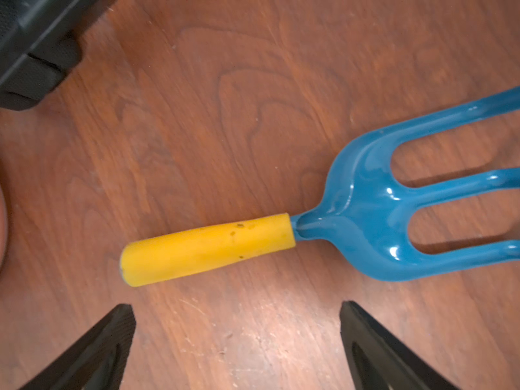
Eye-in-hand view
The object referred to as the yellow handle at (206,250) is roughly 10.1 cm long.
Relative to the camera, the yellow handle at (206,250) sits at a depth of 12.0 cm.
The photo places the blue rake at (372,219) at a depth of 11.2 cm.
